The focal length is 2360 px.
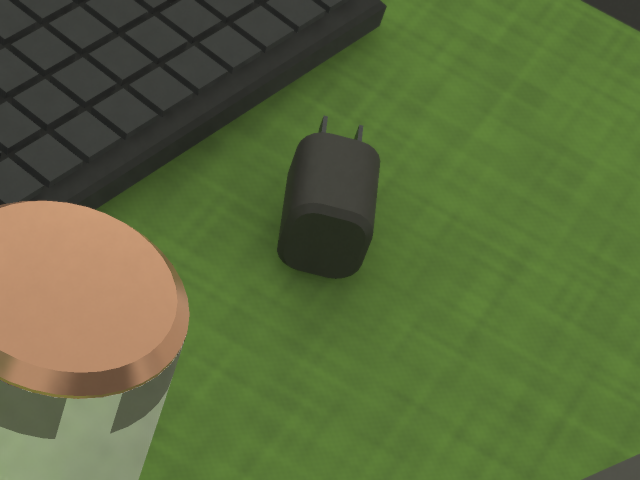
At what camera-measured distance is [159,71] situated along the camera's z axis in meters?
0.817

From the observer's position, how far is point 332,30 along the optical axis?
2.829 feet

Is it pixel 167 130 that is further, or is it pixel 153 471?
pixel 167 130

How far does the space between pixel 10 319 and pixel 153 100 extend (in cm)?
24.0

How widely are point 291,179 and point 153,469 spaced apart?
12.5cm

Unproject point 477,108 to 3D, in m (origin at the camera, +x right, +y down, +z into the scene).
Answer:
(0.058, -0.049, 0.875)

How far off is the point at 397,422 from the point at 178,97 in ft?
0.463

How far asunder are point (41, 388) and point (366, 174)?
0.787ft

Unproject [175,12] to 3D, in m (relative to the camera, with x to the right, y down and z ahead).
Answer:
(-0.051, -0.081, 0.841)

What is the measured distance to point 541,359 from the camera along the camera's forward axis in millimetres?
792

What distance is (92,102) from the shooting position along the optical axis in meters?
0.800

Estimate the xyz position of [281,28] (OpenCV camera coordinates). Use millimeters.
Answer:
(-14, -76, 851)

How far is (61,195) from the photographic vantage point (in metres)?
0.766

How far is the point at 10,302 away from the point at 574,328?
279 millimetres

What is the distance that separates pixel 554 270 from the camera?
32.45 inches

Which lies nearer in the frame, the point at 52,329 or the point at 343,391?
the point at 52,329

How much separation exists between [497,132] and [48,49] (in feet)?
0.561

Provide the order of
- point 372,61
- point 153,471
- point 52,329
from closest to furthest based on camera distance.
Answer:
point 52,329, point 153,471, point 372,61

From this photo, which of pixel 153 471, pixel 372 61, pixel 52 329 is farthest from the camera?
pixel 372 61

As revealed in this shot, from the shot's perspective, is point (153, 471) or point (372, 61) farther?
point (372, 61)

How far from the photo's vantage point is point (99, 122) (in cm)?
79.1

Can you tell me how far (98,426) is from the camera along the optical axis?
0.582m

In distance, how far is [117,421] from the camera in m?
0.584
